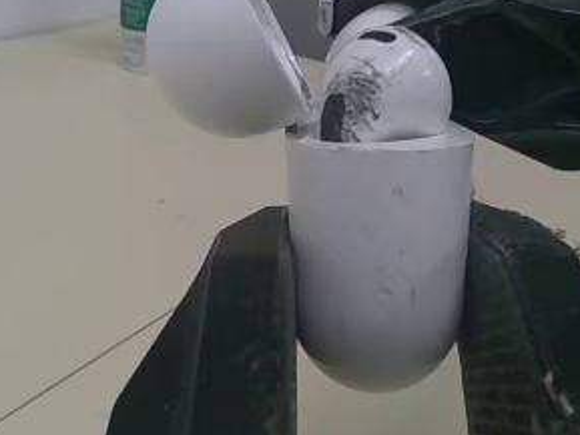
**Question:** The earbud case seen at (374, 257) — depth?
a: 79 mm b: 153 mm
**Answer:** a: 79 mm

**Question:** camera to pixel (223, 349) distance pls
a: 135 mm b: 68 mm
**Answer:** b: 68 mm

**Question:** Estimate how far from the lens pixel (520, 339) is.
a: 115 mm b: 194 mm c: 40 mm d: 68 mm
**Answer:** d: 68 mm

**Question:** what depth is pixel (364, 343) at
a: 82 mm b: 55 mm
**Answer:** a: 82 mm

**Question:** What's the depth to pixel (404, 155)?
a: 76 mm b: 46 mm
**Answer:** a: 76 mm

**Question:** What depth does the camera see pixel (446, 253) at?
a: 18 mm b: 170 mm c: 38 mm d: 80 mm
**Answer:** d: 80 mm

